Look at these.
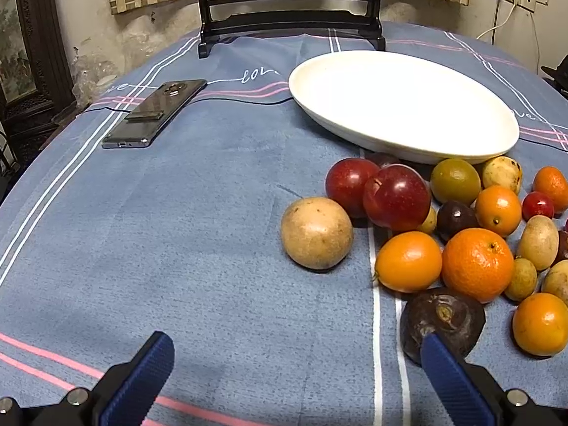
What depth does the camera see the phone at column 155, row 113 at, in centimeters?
Around 30.4 cm.

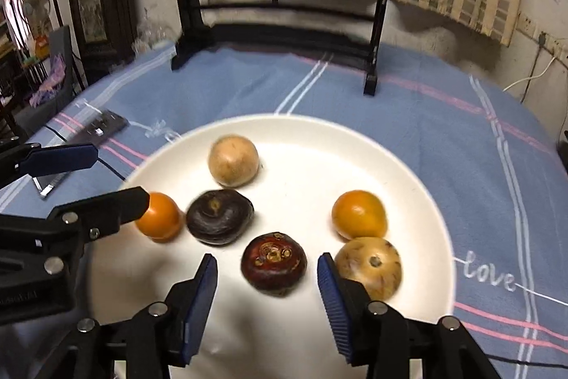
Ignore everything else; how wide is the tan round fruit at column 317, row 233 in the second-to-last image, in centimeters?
Probably around 4.2 cm.

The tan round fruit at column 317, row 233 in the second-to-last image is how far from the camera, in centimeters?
About 16.6 cm.

